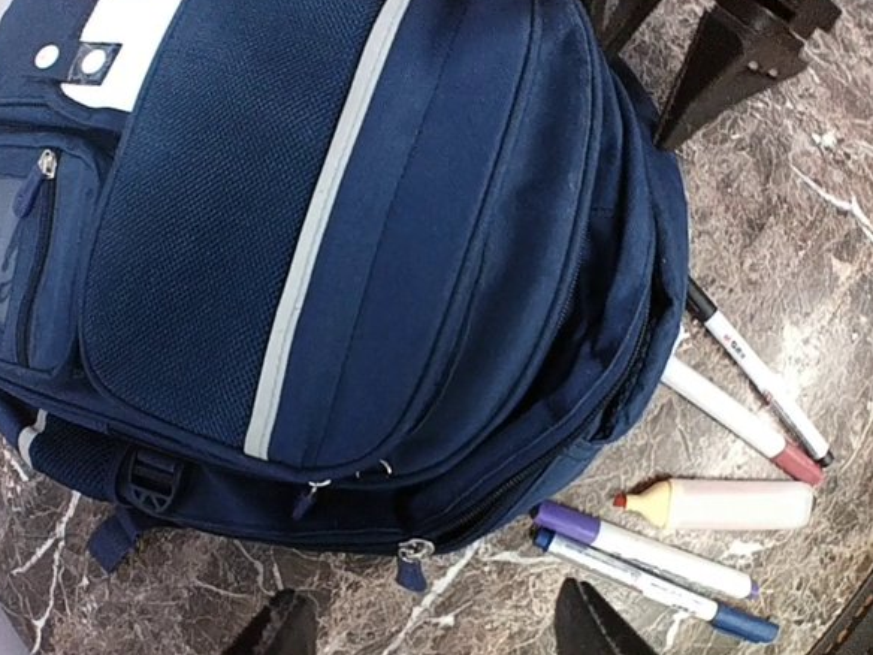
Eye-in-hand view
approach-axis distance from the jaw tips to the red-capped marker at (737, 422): 11 cm
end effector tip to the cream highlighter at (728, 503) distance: 18 cm
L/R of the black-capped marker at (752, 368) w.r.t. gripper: right
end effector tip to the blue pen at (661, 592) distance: 17 cm
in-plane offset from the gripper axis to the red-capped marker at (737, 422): right: 14 cm, down: 3 cm
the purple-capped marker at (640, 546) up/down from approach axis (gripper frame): down: 8 cm
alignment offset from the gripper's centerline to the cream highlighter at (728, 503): right: 14 cm, down: 6 cm
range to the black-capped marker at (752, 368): 21 cm
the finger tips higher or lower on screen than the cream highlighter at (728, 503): lower
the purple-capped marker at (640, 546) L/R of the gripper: right
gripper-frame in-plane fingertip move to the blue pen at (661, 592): right: 11 cm, down: 10 cm
